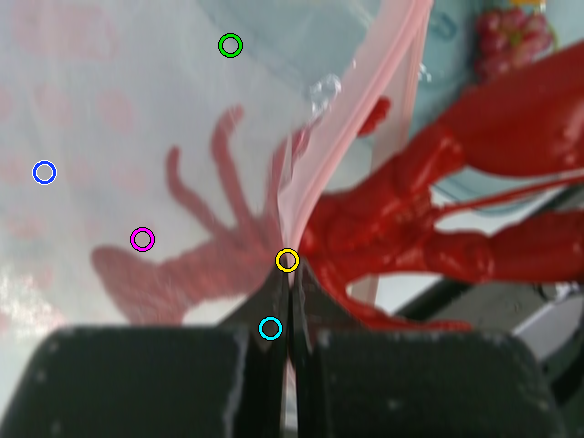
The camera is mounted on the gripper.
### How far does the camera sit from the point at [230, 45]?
That's 27.9 cm.

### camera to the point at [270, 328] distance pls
The camera is 7.8 cm from the point at [270, 328].

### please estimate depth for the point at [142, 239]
It's about 31.4 cm away.

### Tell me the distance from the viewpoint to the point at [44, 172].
Somewhere near 27.5 cm.

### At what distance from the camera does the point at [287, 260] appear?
Close to 13.8 cm.

